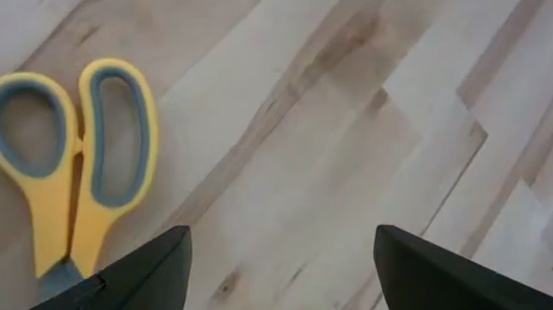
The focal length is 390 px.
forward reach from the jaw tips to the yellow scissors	0.058 meters
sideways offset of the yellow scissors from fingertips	left: 0.100 meters
